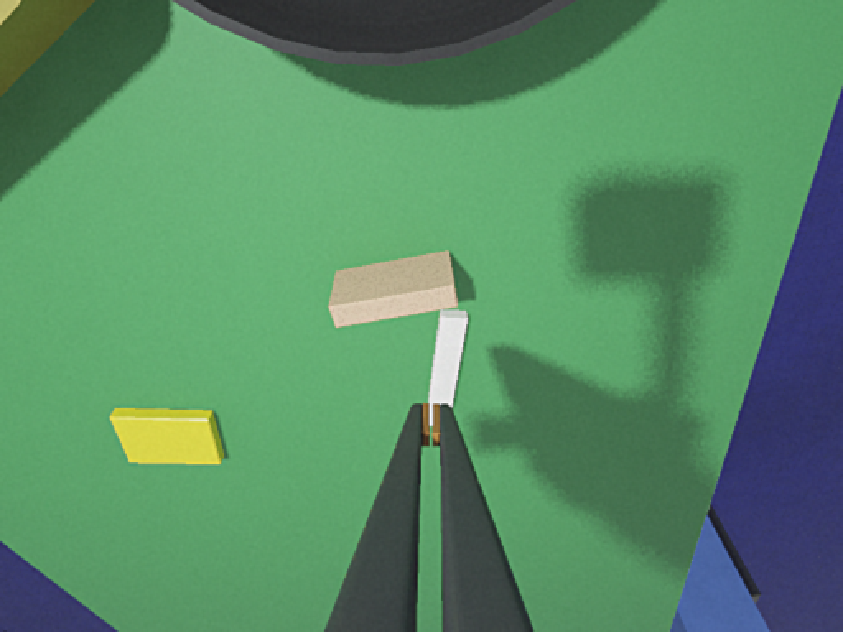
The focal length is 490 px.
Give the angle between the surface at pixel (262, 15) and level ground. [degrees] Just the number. 68
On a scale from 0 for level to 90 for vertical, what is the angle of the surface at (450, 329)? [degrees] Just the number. 0
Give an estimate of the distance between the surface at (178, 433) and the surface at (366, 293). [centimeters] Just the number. 15.9
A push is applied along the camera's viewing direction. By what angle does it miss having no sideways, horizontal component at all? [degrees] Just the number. 37
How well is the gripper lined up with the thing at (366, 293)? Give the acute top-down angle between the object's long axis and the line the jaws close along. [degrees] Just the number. 10
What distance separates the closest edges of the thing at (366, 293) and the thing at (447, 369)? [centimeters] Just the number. 2.2
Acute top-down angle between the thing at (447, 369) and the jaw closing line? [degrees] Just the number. 85
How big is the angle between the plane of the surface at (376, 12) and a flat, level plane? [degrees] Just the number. 59
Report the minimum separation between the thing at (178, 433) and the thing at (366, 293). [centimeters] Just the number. 11.7
